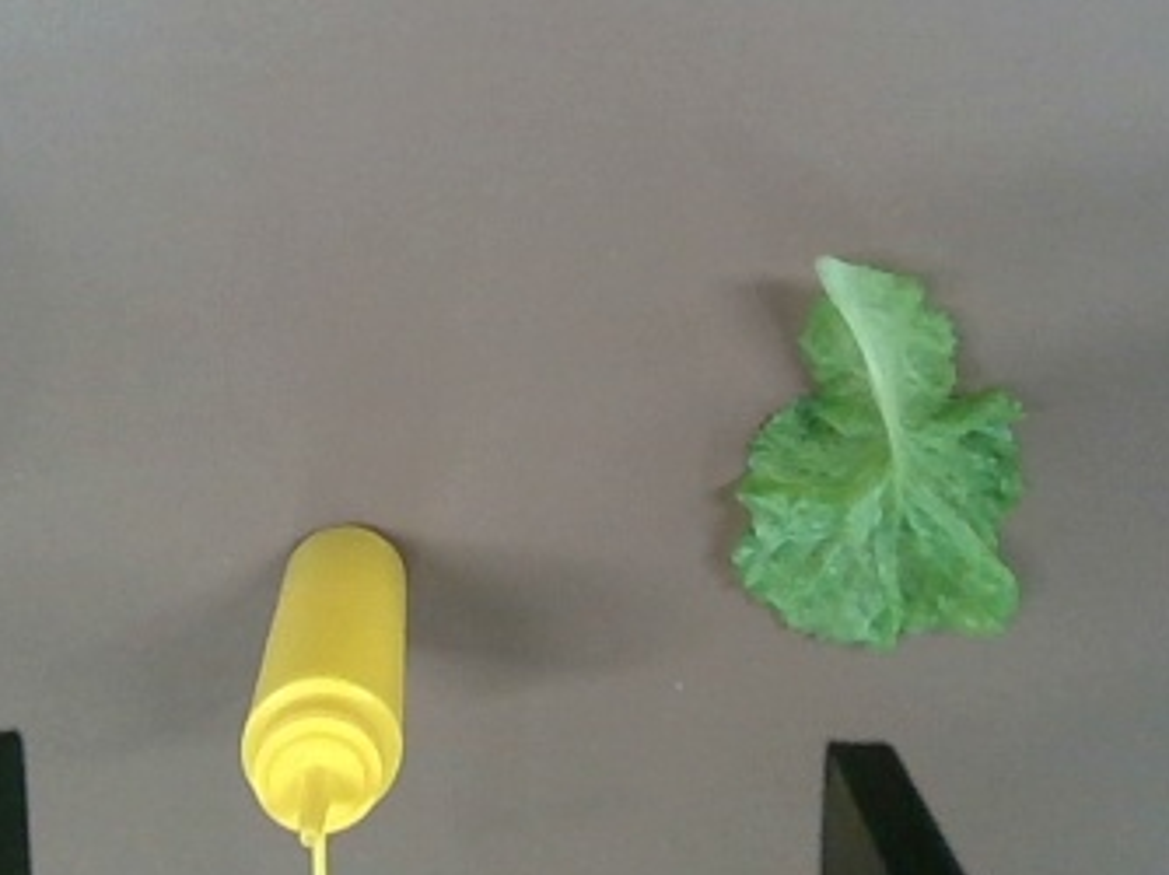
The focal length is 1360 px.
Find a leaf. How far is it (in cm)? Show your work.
Position in the image: (880, 484)
Edge pixels: (752, 451), (1017, 460)
Size in the image = √((1017 − 752)² + (460 − 451)²) = 265 px
Real size ≈ 10.5 cm
Depth = focal length × real size / size in the image = 1360 × 10.5 / 265 = 53.9 cm
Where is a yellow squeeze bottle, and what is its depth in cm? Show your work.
Position in the image: (320, 747)
Edge pixels: (243, 736), (392, 773)
Size in the image = √((392 − 243)² + (773 − 736)²) = 154 px
Real size ≈ 4.7 cm
Depth = focal length × real size / size in the image = 1360 × 4.7 / 154 = 41.5 cm
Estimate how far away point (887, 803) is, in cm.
13.0
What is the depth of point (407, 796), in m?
0.56
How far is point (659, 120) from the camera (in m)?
0.50
